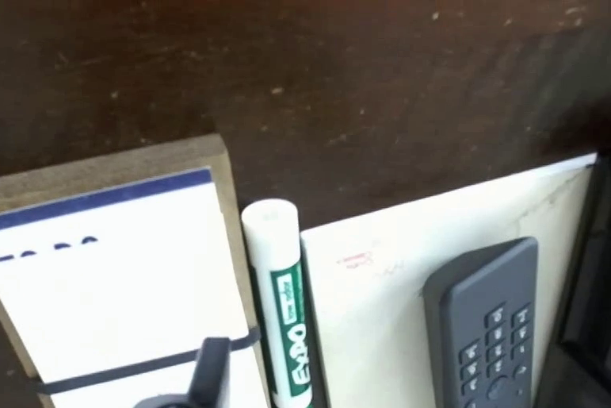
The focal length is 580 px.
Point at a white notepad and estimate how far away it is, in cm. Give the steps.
Position in the image: (120, 302)
Edge pixels: (4, 330), (250, 285)
Size in the image = sqrt((250 - 4)**2 + (330 - 285)**2) = 250 px
Actual size ~ 7.9 cm
Distance = focal length * actual size / size in the image = 580 * 7.9 / 250 = 18.3 cm
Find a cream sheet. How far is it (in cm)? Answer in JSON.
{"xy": [373, 341], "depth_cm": 24.4}
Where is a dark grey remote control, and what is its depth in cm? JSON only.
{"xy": [488, 373], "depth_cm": 23.2}
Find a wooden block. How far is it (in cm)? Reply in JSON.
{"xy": [88, 181], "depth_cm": 16.9}
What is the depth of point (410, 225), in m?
0.220
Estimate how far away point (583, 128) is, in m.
0.219
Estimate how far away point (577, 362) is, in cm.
14.1
